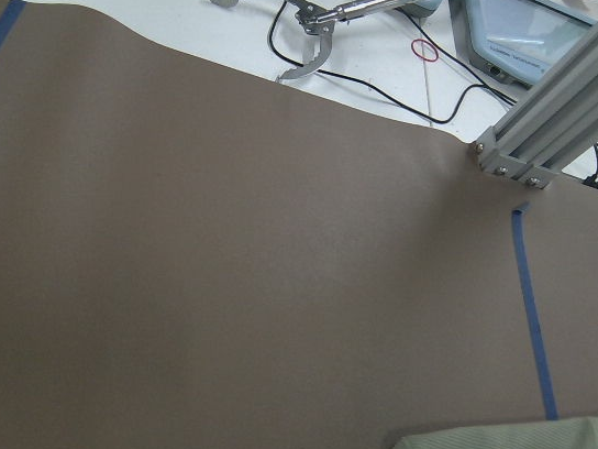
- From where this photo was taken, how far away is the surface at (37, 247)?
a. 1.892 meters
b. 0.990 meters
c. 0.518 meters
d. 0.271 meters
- d.
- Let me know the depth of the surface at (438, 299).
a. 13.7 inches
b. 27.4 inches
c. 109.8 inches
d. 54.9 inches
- a.
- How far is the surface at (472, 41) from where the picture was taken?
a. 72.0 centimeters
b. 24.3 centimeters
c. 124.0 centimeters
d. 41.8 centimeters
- a.
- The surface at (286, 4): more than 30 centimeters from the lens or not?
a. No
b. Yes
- b.
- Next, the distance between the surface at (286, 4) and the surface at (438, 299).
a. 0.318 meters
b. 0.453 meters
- b.
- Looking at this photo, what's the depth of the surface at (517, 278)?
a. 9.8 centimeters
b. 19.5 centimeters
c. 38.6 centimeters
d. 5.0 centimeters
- c.
